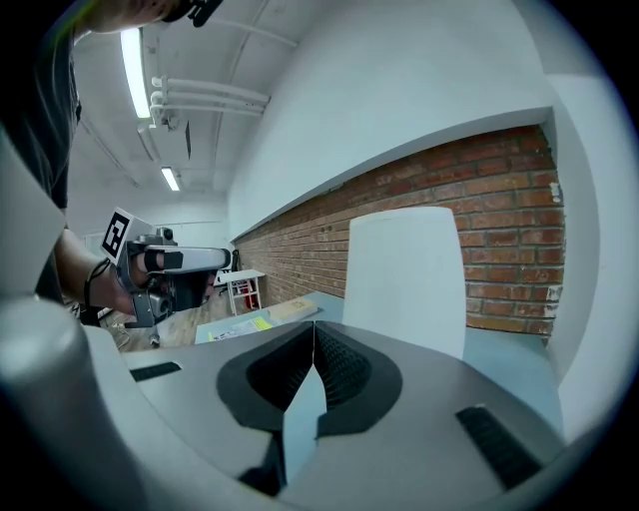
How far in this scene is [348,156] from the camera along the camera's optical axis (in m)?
0.610

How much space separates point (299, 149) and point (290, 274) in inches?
43.84

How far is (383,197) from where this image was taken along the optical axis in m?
0.652

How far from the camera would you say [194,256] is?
0.487 feet

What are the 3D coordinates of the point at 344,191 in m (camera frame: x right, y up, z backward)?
(0.151, 0.347, -0.831)

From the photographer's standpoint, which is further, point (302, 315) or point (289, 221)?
point (289, 221)

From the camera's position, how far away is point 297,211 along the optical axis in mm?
1262

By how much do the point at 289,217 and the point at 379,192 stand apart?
92.3 cm

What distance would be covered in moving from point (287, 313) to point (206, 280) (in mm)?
577

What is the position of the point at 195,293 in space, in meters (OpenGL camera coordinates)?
(-0.173, -0.060, -0.172)

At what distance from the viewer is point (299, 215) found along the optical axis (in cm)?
124.5

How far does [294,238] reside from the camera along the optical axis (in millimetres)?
1353

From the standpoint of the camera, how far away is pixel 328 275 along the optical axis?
1.018 m

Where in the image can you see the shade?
(404,274)

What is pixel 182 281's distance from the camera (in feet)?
0.518

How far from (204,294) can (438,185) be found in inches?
29.52

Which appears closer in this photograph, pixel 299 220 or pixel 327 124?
pixel 327 124

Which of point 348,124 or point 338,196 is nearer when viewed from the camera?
point 348,124
